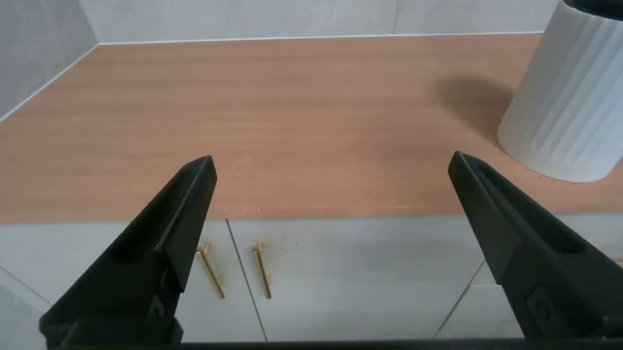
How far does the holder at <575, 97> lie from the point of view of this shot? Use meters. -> 0.367 m.
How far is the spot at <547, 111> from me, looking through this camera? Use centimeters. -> 39.7 cm.
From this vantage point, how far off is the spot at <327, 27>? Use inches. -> 32.1 in.
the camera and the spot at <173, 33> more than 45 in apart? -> No.
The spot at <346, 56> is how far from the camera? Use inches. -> 29.0 in.
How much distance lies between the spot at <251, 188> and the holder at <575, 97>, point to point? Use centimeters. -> 40.8 cm.
